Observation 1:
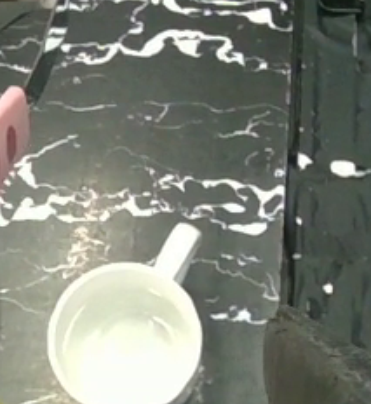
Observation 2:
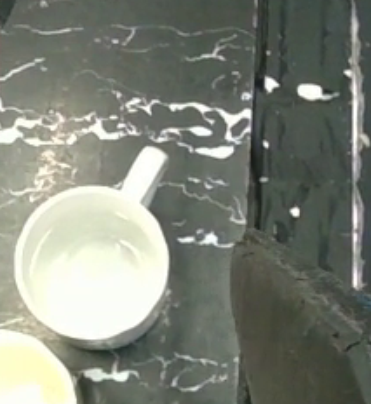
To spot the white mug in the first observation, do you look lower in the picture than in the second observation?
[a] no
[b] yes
b
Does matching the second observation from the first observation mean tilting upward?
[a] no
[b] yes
a
